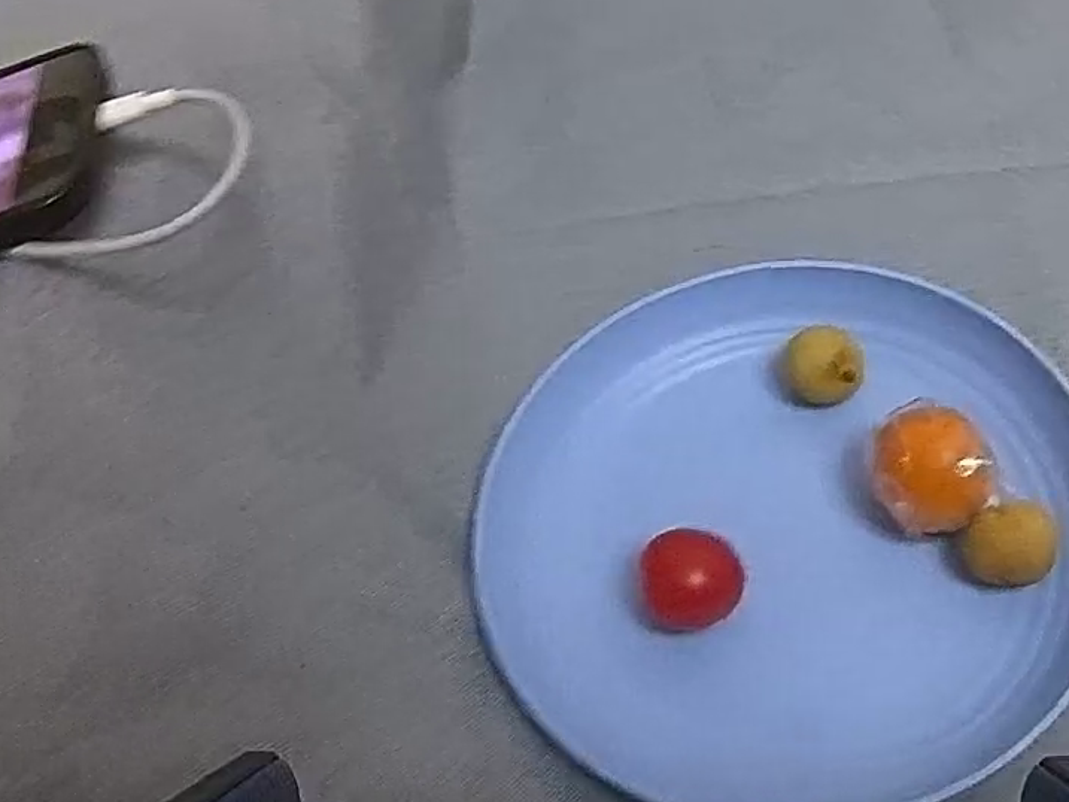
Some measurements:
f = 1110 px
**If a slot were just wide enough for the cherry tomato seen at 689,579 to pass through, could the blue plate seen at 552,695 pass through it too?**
No

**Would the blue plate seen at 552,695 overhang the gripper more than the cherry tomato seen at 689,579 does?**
Yes

